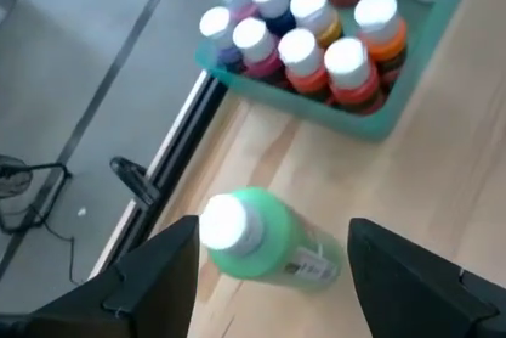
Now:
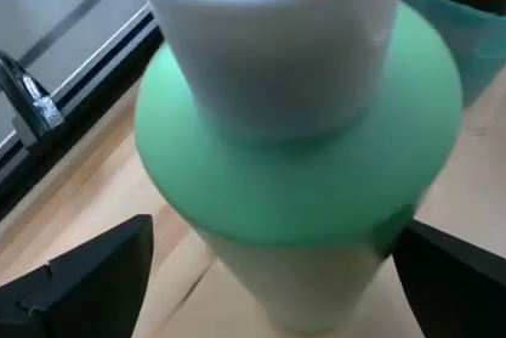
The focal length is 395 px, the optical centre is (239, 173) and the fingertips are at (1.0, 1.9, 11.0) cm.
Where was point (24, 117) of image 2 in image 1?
[138, 195]
